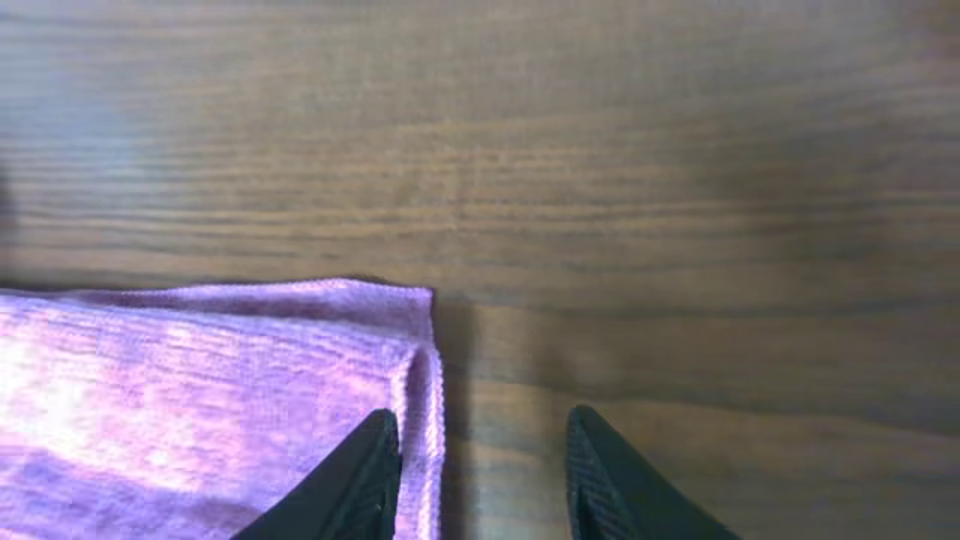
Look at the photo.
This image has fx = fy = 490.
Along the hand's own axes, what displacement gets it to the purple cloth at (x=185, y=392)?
left: 0.088 metres, down: 0.024 metres and forward: 0.045 metres
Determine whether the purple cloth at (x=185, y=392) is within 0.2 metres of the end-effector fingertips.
yes
